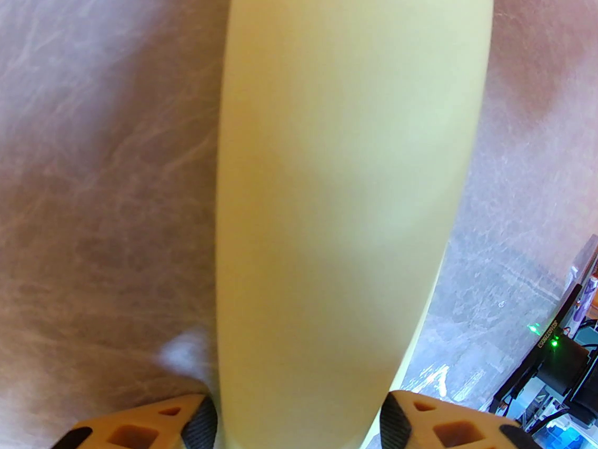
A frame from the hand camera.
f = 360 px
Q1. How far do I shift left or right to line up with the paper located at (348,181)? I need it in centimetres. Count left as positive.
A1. -1.3

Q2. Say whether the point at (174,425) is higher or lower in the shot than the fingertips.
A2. lower

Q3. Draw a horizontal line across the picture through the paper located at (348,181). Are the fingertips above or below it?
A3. below

